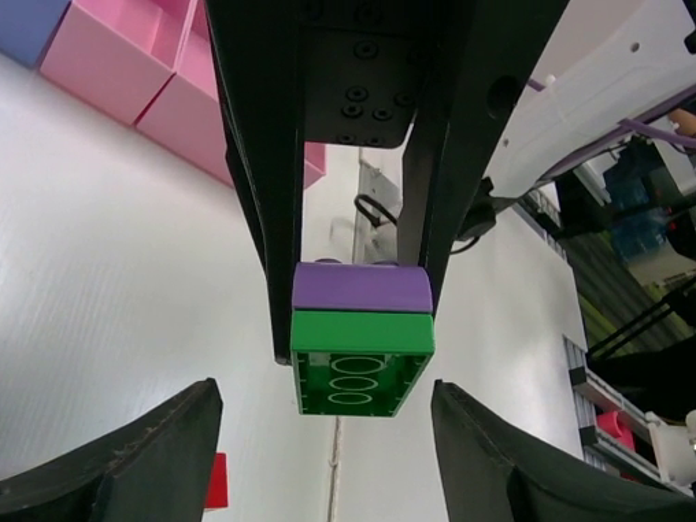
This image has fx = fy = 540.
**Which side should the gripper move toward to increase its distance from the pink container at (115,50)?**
right

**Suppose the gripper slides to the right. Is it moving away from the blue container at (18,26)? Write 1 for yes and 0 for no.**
1

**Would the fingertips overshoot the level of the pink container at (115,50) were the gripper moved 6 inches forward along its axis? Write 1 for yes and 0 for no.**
0

